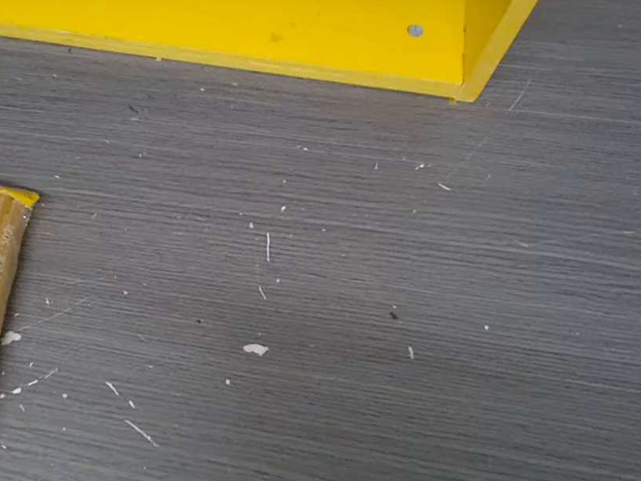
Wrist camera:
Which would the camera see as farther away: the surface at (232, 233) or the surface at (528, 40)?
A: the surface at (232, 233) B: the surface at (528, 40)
B
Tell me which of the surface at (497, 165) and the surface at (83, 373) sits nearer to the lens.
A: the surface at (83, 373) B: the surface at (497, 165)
A
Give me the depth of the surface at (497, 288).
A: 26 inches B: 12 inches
B
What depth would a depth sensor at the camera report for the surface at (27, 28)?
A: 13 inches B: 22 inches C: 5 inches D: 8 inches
A
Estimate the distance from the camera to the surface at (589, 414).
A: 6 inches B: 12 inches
B
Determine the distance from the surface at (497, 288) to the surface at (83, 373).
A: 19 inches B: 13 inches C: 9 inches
C
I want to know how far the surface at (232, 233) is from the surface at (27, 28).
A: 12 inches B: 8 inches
B
